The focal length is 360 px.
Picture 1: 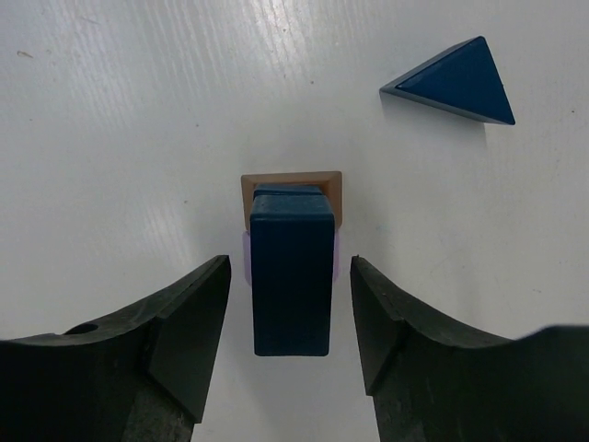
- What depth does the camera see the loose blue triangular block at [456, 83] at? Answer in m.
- Its depth is about 0.149 m.
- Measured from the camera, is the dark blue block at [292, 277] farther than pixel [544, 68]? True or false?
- false
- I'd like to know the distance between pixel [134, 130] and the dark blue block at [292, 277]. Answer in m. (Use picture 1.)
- They're about 0.115 m apart.
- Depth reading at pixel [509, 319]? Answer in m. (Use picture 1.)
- 0.221 m.
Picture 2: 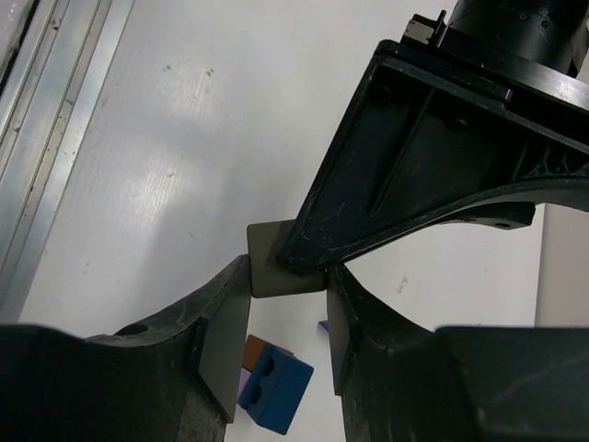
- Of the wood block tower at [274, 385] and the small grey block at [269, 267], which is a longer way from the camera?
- I'd go with the wood block tower.
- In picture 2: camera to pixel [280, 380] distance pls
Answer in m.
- Around 0.303 m.
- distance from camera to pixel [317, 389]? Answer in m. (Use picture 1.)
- About 0.234 m from the camera.
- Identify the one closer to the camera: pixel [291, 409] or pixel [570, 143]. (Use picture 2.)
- Pixel [570, 143].
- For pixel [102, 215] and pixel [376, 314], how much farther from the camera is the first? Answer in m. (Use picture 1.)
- Around 0.097 m deeper.
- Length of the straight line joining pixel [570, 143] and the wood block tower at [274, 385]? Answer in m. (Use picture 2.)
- Roughly 0.272 m in a straight line.
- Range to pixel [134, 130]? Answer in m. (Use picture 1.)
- Pixel [134, 130] sits about 0.180 m away.
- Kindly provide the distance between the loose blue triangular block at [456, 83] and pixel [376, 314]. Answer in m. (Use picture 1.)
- I get 0.107 m.
